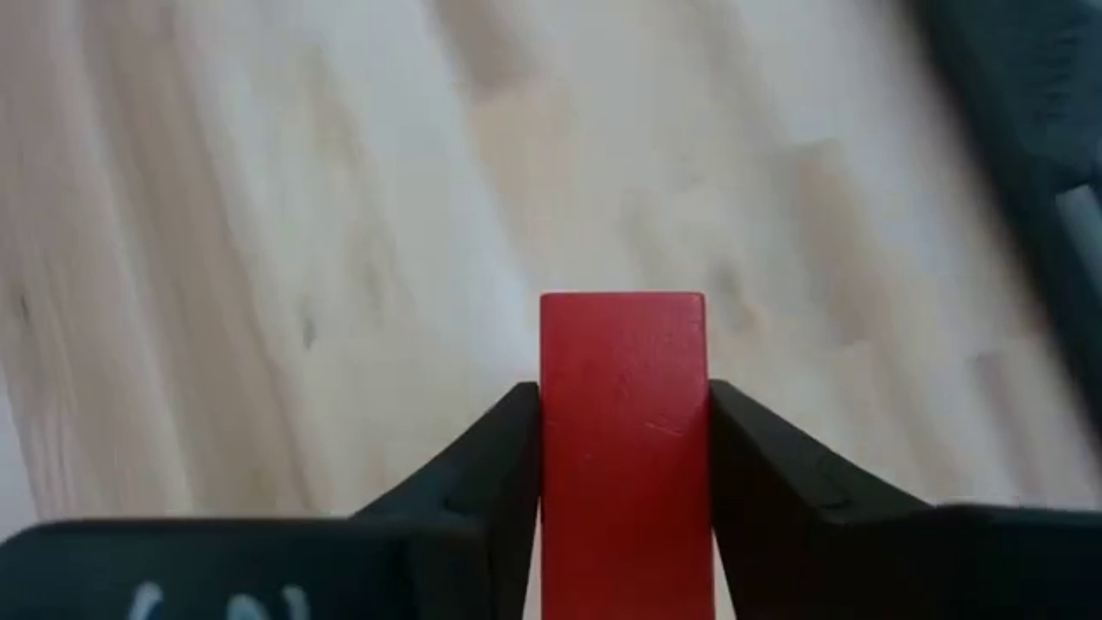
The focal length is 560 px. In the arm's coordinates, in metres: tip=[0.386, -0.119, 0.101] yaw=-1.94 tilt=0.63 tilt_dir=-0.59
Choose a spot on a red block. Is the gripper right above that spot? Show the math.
Red block: pixel (624, 396)
Spot straight below the gripper: (613, 408)
Offset right in the image ≈ -0.001 m
Offset up in the image ≈ 0.001 m
Image right, in the arm's axes = (cos(yaw), sin(yaw)) = (cos(-1.94), sin(-1.94)) = (-0.361, -0.933)
Image up, in the arm's axes = (-sin(yaw), cos(yaw)) = (0.933, -0.361)
Move = offset right · image right + offset up · image up = -0.001 · (-0.361, -0.933) + 0.001 · (0.933, -0.361) = (0.001, 0.001) m
Goal = tip + move = (0.386, -0.119) + (0.001, 0.001) = (0.387, -0.118) m
Distance to move = √(0.001² + 0.001²) = 0.001 m
Lined up (within 0.02 m)? 0.001 < 0.02, so yes
